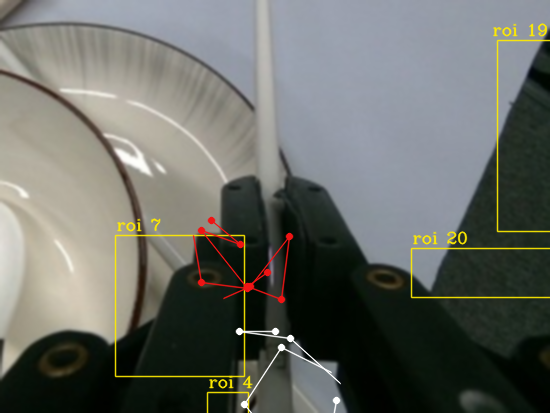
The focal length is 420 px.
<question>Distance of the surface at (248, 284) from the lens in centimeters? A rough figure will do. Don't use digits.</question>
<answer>eight centimetres</answer>
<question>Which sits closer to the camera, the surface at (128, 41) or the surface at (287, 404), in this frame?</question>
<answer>the surface at (287, 404)</answer>
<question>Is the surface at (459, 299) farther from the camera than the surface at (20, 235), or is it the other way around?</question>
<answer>the surface at (459, 299)</answer>
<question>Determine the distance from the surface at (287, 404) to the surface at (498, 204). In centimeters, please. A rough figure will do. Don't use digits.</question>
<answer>one hundred four centimetres</answer>
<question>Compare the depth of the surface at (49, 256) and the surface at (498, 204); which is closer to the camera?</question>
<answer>the surface at (49, 256)</answer>
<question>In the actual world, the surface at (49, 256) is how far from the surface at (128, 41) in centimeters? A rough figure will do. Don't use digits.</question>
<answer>ten centimetres</answer>
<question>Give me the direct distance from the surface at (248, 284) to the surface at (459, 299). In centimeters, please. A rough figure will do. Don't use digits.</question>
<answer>ninety-three centimetres</answer>
